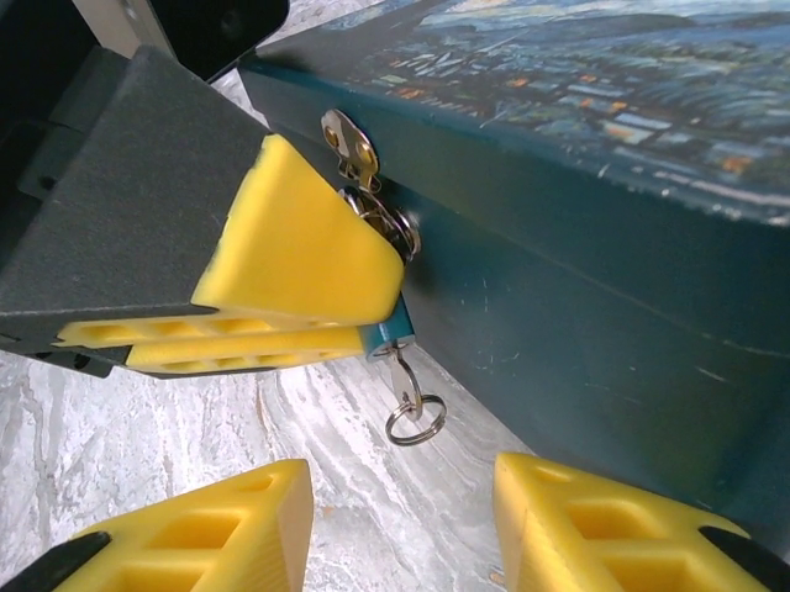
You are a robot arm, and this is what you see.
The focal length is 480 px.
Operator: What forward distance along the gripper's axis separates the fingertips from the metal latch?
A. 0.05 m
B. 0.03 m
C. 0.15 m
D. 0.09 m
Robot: B.
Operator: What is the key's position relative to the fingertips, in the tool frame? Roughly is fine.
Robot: Left 0.00 m; up 0.01 m; forward 0.02 m
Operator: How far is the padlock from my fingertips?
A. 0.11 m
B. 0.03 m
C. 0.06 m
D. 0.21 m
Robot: B.
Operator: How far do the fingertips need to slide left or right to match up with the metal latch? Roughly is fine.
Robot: Left 0.01 m
